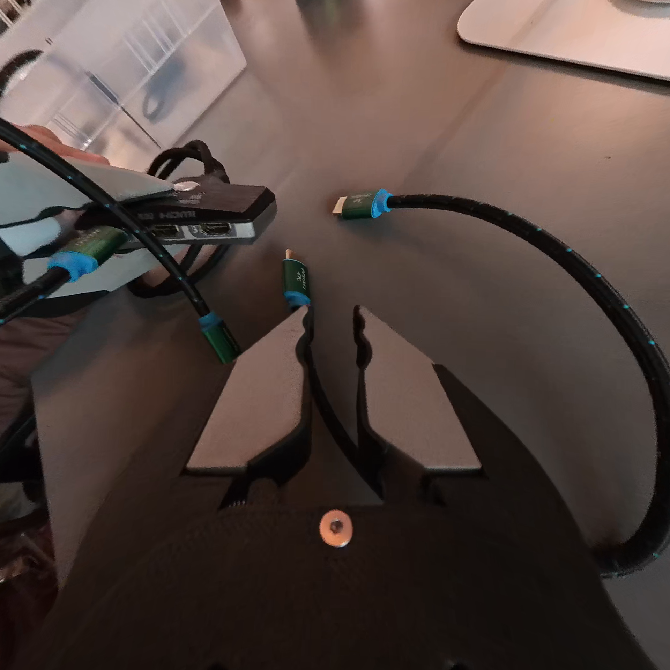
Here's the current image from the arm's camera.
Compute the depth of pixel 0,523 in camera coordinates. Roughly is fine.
31 cm
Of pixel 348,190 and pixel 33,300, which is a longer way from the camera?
pixel 348,190
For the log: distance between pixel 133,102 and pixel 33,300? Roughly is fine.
28 cm
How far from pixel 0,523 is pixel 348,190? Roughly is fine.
51 cm
